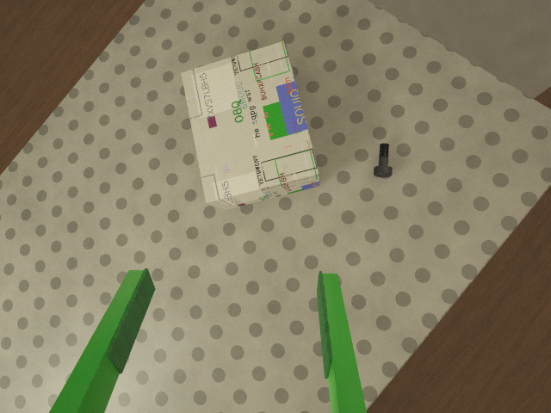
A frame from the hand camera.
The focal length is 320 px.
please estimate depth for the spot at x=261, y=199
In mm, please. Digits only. 356
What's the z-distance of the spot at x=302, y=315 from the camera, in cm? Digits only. 34.3
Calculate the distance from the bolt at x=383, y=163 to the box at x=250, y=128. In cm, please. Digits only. 14.5
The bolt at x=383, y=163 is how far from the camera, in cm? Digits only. 33.7
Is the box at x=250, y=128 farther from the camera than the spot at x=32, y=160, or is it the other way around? spot at x=32, y=160
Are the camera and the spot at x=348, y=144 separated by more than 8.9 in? yes
